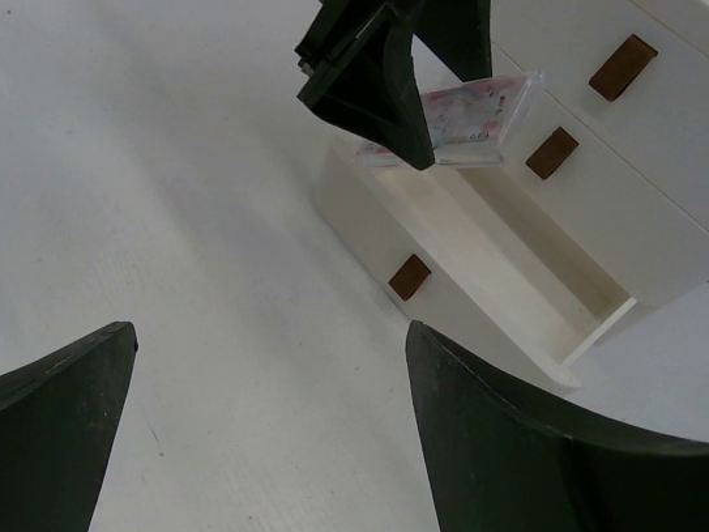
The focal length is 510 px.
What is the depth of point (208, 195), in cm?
46.7
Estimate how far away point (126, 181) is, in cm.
46.0
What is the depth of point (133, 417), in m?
0.353
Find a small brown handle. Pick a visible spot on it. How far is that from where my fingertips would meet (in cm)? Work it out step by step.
Where the fingertips would meet: at (269, 336), depth ≈ 14.9 cm
Small brown handle: at (635, 52), depth ≈ 31.7 cm
Forward = object depth − fingertip depth = 31.7 − 14.9 = 16.8 cm
Right of the fingertips ≈ 22.2 cm
Down from the fingertips ≈ -15.9 cm
Total distance = √(forward² + right² + down²) = √(16.8² + 22.2² + (-15.9)²) = 32.1 cm
